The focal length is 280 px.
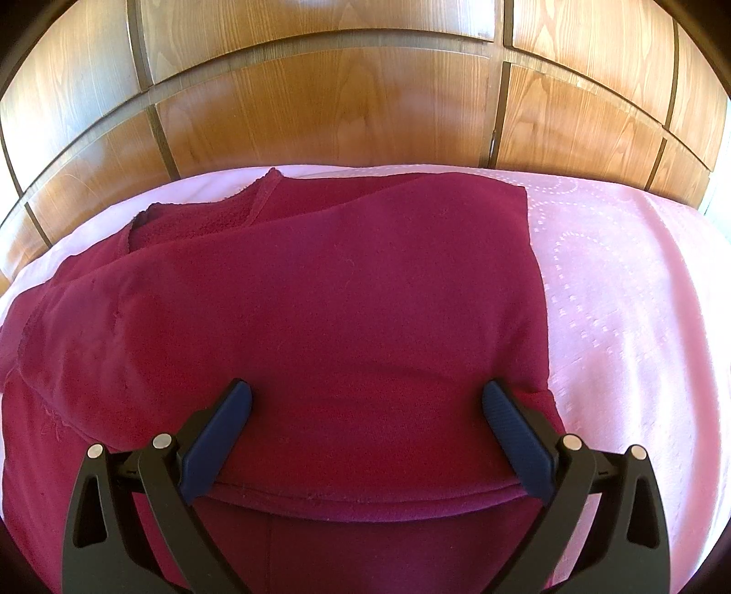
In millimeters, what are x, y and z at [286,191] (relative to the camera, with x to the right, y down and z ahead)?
(-50, -73, 165)

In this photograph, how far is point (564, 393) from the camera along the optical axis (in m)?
0.10

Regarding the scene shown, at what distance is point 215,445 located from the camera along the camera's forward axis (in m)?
0.07

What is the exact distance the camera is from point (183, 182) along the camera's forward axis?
0.23 meters

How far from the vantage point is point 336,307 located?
111 mm

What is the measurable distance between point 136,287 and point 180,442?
0.10m

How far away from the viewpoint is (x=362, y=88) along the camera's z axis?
0.20 meters

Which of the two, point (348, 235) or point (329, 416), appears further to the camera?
point (348, 235)

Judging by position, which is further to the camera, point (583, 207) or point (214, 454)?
point (583, 207)

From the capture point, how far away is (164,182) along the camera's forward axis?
24.6cm

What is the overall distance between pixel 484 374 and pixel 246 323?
0.10 meters

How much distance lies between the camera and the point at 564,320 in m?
0.12

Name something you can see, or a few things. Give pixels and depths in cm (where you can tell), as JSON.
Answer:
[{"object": "dark red garment", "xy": [346, 292], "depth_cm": 11.2}, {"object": "pink bedsheet", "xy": [616, 283]}, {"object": "wooden panelled wardrobe", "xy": [329, 92], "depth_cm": 20.4}]

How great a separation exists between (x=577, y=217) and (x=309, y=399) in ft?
0.78

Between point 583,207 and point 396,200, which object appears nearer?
point 396,200

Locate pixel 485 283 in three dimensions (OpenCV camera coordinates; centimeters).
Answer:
(4.8, -0.9, 10.5)

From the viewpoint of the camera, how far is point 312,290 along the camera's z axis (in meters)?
0.11

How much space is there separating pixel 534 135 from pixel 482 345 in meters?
0.30
